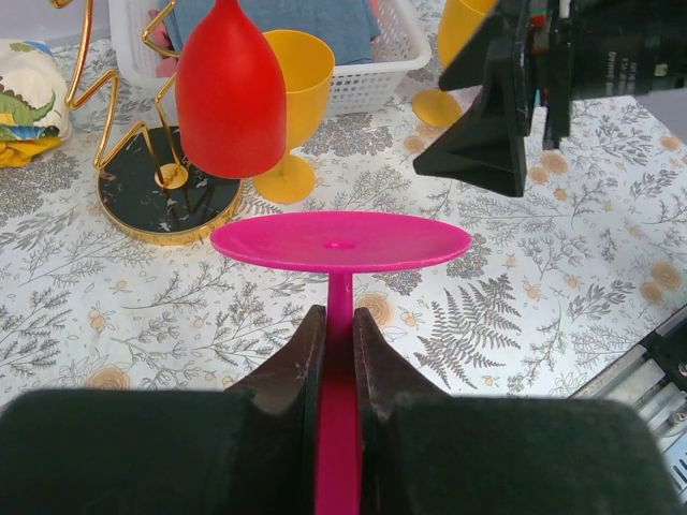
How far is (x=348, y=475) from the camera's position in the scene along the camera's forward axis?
0.370 ft

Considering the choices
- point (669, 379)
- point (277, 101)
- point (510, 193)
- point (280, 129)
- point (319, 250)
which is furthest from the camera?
point (669, 379)

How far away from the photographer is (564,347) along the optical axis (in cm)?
45.7

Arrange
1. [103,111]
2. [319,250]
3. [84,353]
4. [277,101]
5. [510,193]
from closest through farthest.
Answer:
[319,250] < [510,193] < [277,101] < [84,353] < [103,111]

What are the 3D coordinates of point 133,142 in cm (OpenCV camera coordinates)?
(-24.3, -13.8, 47.3)

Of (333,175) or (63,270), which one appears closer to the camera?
(63,270)

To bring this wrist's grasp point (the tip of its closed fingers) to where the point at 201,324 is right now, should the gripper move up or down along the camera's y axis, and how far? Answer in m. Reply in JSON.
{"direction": "down", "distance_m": 0.042}

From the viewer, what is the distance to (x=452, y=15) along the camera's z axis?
0.462 m

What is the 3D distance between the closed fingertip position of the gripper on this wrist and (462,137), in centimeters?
16.5

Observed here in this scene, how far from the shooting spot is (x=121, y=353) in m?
0.388

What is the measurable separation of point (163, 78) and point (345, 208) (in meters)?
0.234

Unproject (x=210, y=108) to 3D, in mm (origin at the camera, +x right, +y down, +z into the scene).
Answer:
(-88, -101, 272)

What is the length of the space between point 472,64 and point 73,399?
1.145 feet

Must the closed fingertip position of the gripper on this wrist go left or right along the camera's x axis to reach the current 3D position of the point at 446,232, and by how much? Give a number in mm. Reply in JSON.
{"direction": "right", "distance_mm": 35}

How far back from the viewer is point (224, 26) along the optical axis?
0.246 m

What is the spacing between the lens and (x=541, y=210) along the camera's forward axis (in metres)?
0.544

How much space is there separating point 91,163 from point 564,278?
572mm

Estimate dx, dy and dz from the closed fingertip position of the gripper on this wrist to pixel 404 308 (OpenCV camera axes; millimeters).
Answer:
(66, 30, 302)

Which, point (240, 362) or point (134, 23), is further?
point (134, 23)

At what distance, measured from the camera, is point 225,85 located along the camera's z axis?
26.2cm

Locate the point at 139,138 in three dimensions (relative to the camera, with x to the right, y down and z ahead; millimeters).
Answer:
(-238, -143, 477)

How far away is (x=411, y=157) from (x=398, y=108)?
0.088m

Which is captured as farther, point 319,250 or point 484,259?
point 484,259

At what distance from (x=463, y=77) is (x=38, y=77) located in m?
0.447

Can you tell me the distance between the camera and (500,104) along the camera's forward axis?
225 mm

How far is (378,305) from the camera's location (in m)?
0.449

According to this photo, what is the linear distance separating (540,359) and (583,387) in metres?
0.054
